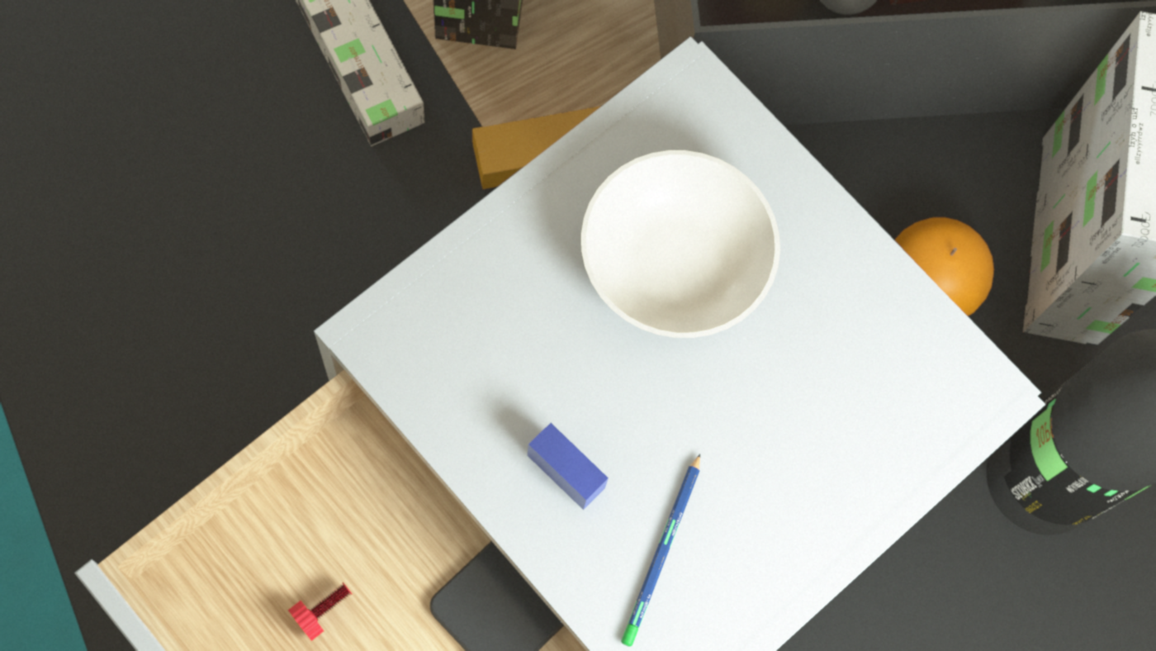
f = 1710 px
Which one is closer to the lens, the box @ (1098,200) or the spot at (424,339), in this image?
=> The spot at (424,339).
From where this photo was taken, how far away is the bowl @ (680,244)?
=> About 105.5 cm.
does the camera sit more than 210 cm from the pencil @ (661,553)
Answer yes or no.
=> No.
